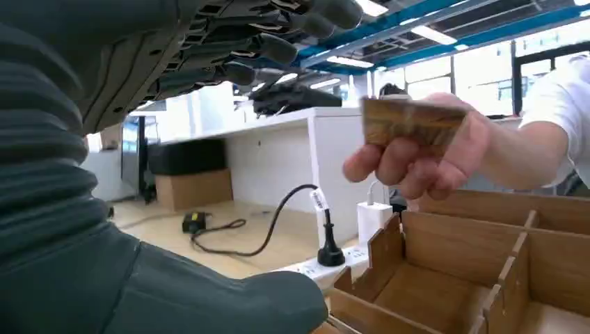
If I'm looking through this camera, how far away is the spot at pixel (259, 137), in m?
Answer:
0.890 meters
